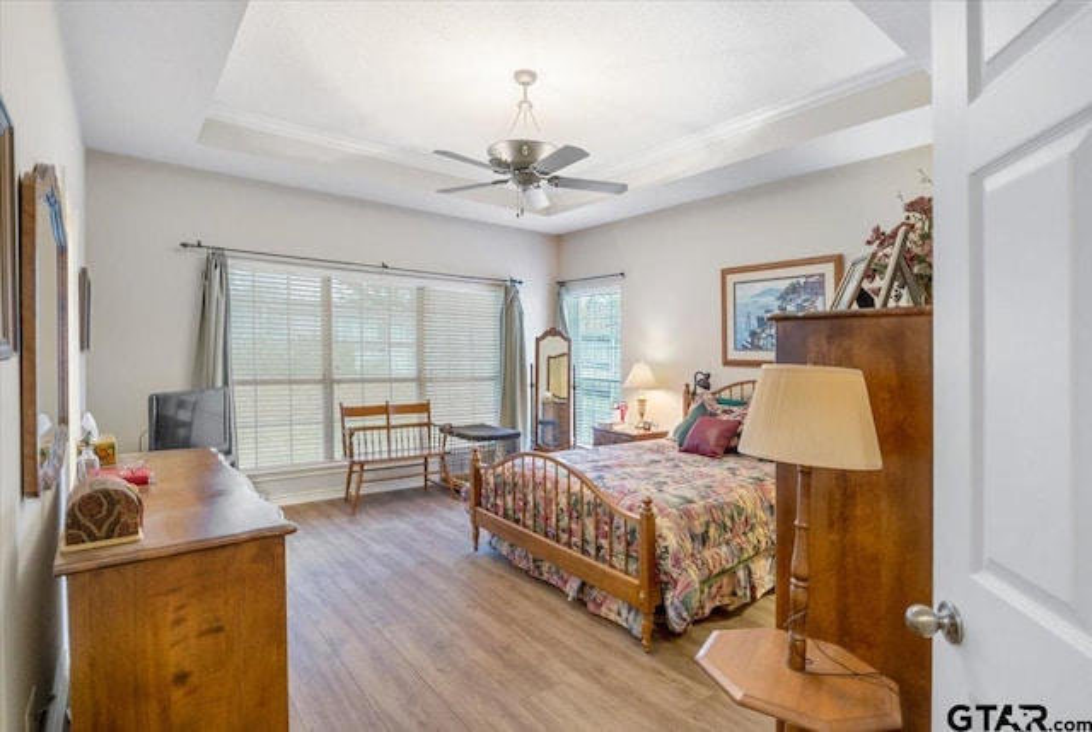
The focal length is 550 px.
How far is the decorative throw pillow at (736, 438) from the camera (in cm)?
412.5
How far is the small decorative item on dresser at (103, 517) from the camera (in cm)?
146.8
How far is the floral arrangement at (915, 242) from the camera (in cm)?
143.2
